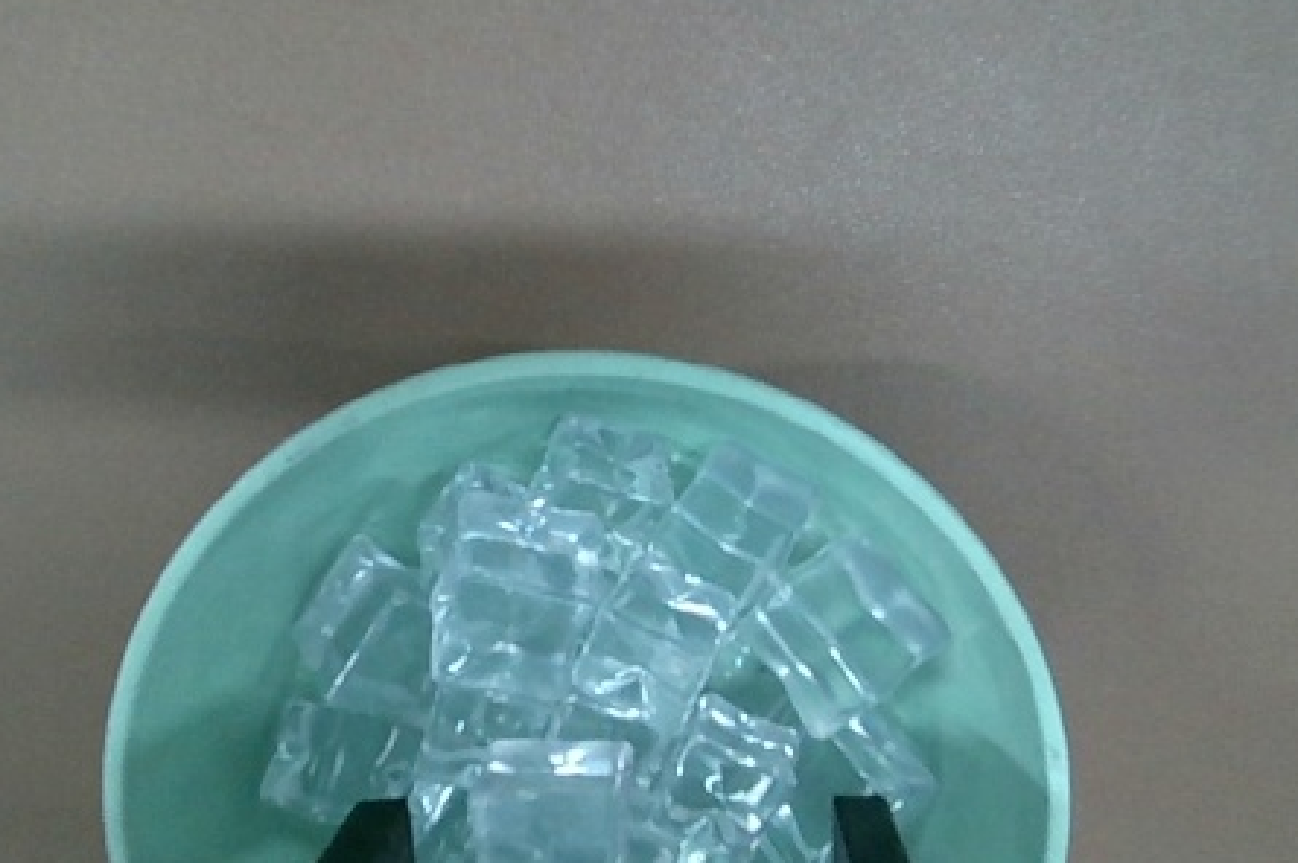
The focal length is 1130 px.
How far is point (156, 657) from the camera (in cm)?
15.7
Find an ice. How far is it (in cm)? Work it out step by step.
Position in the image: (841, 631)
Opposite edges: (778, 675), (909, 588)
Span in pixels = √((909 − 778)² + (675 − 588)²) = 157 px
True span ≈ 2.6 cm
Depth = focal length × true span ÷ span in pixels = 1130 × 2.6 ÷ 157 = 18.7 cm
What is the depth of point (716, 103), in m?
0.192
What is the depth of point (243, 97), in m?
0.192
